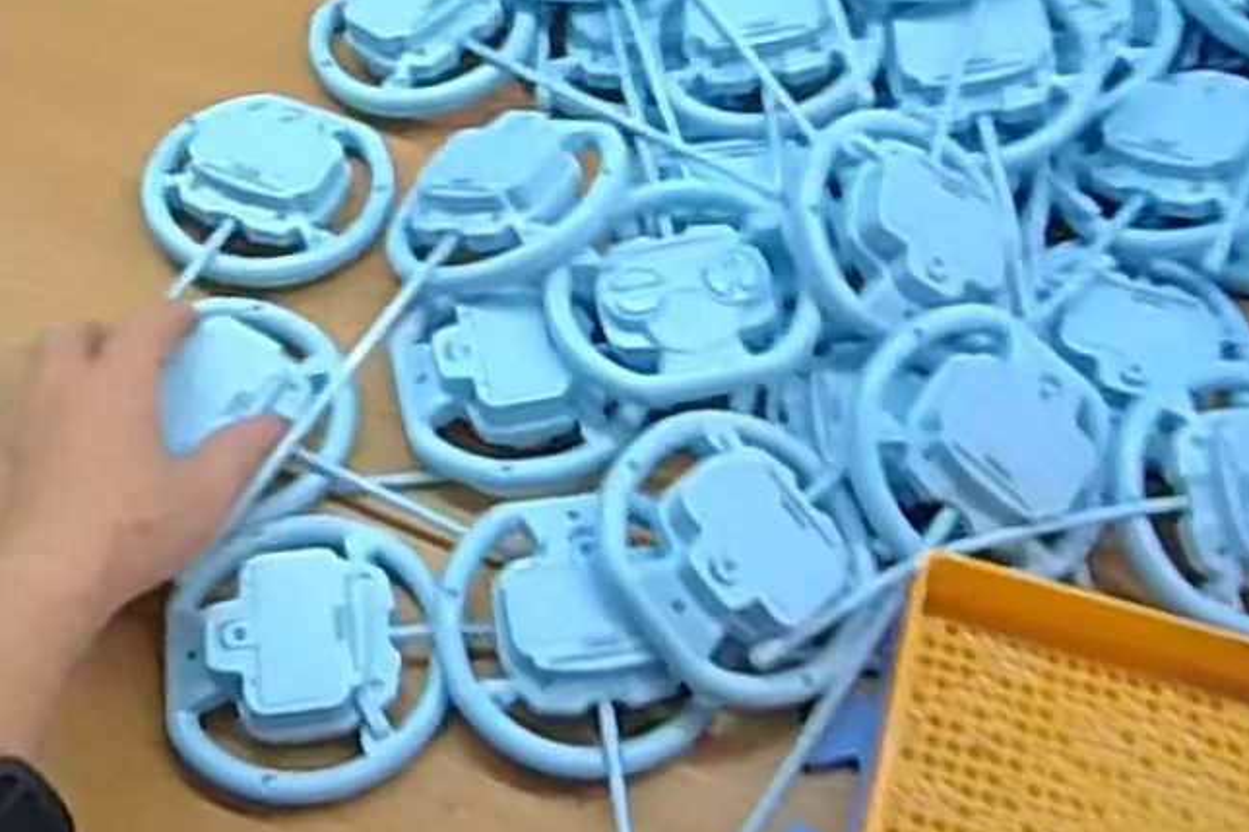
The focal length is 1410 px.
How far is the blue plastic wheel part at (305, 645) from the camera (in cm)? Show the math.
Edges: (305, 514), (305, 809)
Physical size ≈ 10.2 cm
Size in pixels = 809 - 514 = 295 px
Distance from the camera = focal length × physical size / size in pixels = 1410 × 10.2 / 295 = 48.8 cm
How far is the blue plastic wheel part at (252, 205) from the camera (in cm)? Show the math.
Edges: (139, 189), (396, 189)
Physical size ≈ 10.8 cm
Size in pixels = 396 - 139 = 257 px
Distance from the camera = focal length × physical size / size in pixels = 1410 × 10.8 / 257 = 59.3 cm
